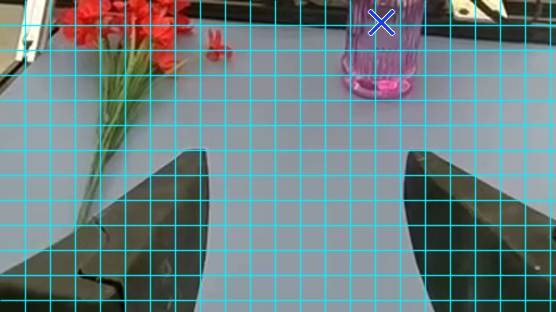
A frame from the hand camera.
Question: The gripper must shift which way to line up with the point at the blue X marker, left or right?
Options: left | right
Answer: right

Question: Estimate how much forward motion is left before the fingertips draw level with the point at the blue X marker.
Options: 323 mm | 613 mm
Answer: 323 mm

